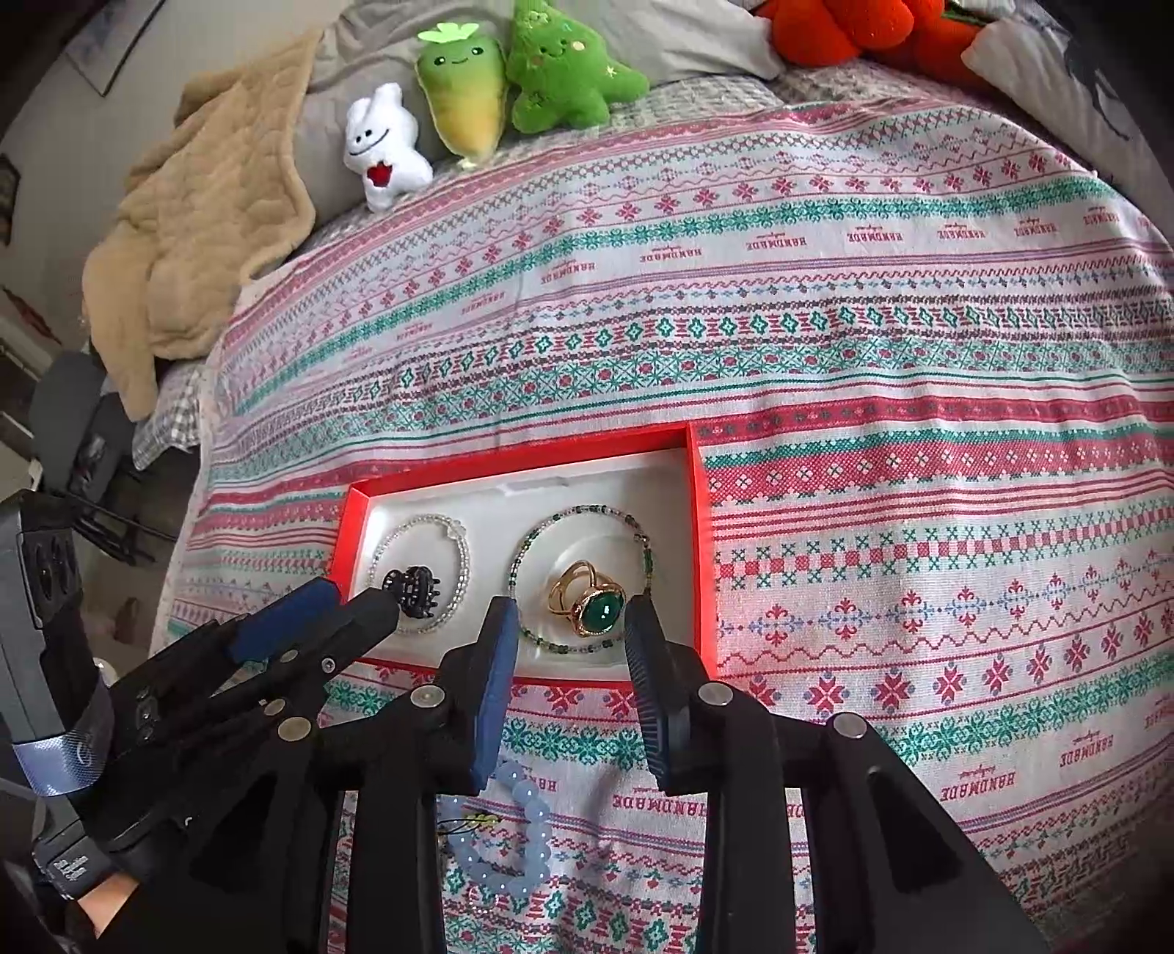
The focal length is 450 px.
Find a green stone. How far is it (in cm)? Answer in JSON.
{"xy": [601, 614], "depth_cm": 15.8}
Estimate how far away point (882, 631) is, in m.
0.147
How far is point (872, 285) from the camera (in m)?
0.208
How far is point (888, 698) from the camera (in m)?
0.133
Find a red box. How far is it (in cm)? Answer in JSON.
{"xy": [605, 445], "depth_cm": 18.0}
